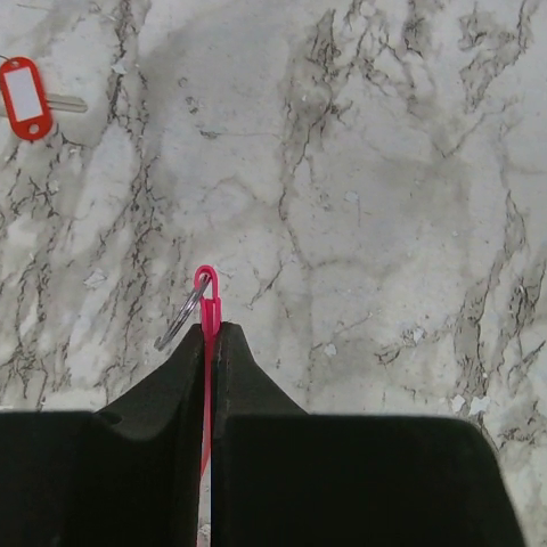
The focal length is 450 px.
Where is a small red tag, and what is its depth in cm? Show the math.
Pixel: (19, 82)
Edges: (6, 104), (43, 93)
Span in the image = √((43 - 6)² + (104 - 93)²) = 39 px
Actual span ≈ 2.1 cm
Distance from the camera = focal length × actual span / span in the image = 450 × 2.1 / 39 = 24.2 cm
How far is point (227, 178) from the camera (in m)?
0.240
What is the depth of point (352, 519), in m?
0.029
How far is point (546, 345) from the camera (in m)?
0.227
